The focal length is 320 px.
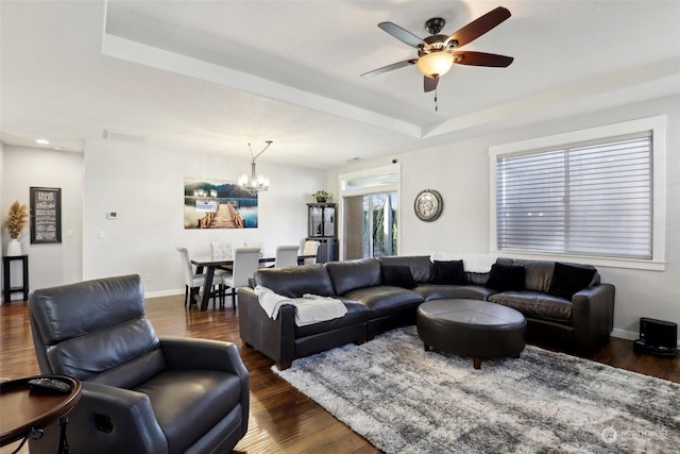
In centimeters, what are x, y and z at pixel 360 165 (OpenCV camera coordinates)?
(46, -136, 713)

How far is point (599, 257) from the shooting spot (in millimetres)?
3887

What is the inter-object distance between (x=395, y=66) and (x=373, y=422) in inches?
99.9

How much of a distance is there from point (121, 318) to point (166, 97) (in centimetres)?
249

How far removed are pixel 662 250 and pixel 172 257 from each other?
694 cm

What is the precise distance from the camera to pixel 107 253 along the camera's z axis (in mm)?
5270

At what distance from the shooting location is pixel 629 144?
372cm

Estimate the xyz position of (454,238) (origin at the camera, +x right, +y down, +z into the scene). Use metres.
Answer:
(1.91, 0.20, 5.39)

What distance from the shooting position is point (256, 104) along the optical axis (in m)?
3.62

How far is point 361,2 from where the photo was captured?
2244 mm

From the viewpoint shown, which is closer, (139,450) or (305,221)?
(139,450)

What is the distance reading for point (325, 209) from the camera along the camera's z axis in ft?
25.4

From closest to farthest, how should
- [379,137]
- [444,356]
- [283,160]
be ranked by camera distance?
[444,356], [379,137], [283,160]

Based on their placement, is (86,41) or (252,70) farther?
(252,70)

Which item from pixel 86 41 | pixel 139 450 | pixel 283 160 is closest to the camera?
pixel 139 450

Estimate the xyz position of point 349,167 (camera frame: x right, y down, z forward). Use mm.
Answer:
(209, -1374, 7441)

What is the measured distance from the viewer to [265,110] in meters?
3.77

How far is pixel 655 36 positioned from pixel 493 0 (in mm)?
1546

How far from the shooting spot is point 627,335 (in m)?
3.68

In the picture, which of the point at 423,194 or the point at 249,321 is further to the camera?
the point at 423,194

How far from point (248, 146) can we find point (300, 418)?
4464mm

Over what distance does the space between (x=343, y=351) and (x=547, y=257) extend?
308cm

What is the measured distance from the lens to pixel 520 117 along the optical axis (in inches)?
162
